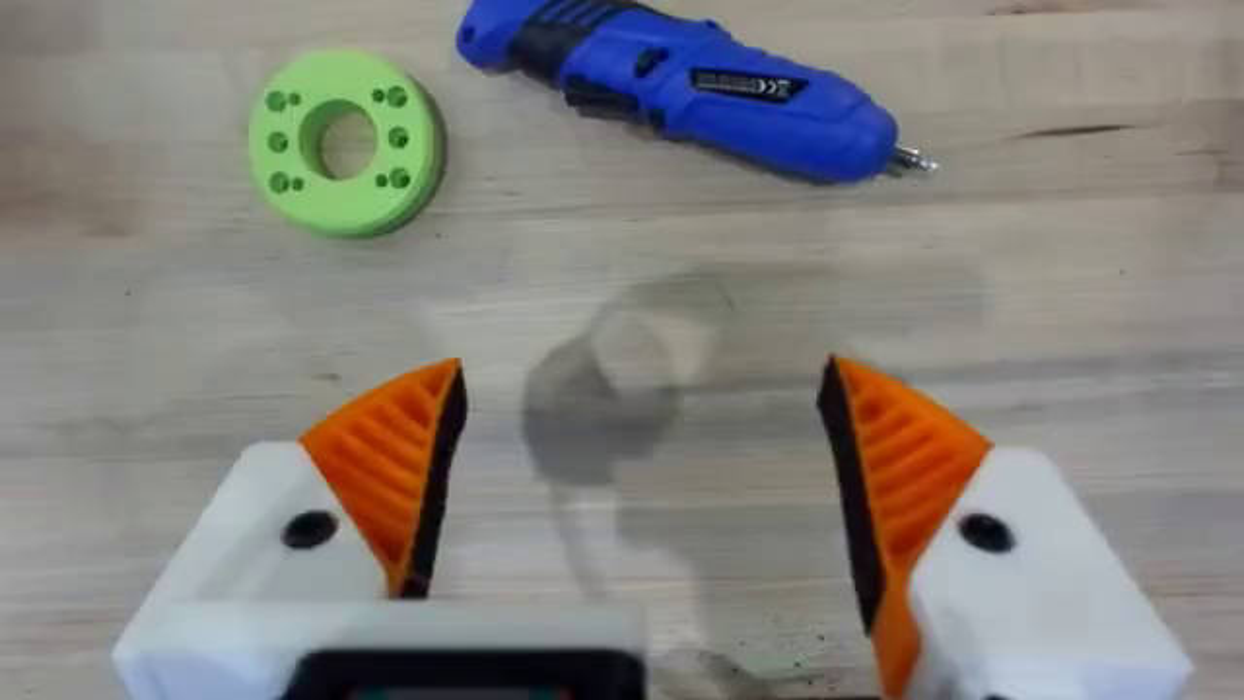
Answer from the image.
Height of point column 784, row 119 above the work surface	42 mm
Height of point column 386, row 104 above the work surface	21 mm
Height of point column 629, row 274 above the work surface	0 mm
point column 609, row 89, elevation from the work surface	31 mm
